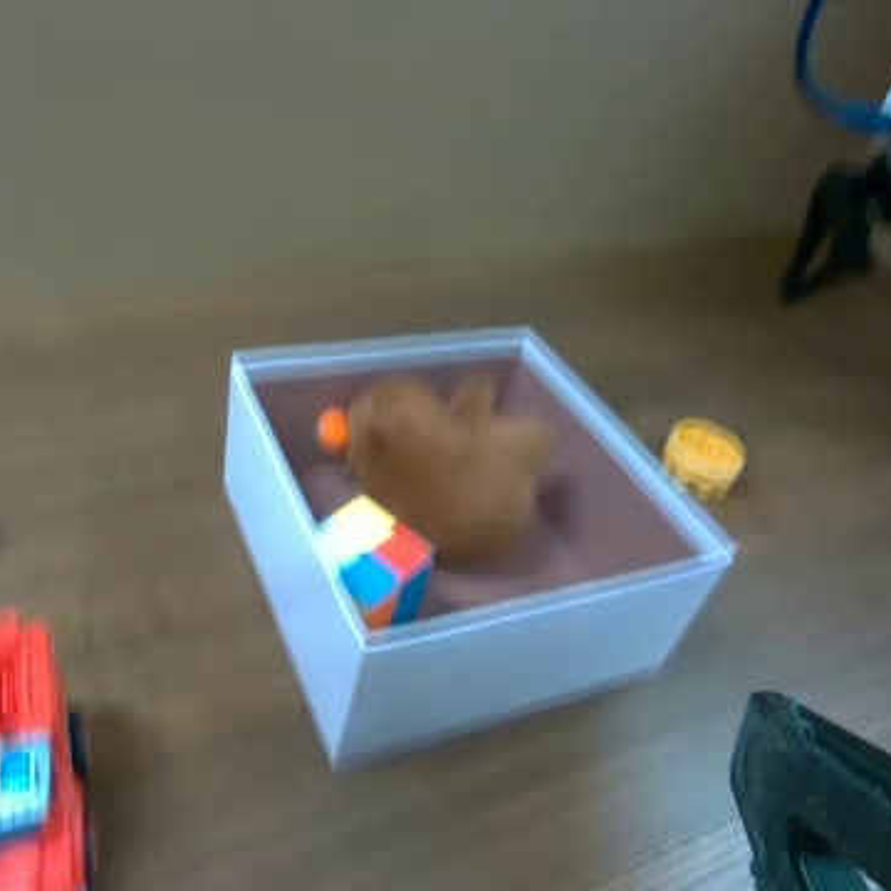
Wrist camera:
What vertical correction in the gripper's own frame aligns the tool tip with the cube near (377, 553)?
down 0.145m
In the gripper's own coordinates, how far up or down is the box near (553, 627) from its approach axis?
down 0.143m
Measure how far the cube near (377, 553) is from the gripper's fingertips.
~0.295m
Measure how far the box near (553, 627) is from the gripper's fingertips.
~0.259m
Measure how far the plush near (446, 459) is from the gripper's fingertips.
~0.338m
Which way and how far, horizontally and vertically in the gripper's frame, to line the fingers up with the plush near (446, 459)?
right 0.049m / down 0.122m
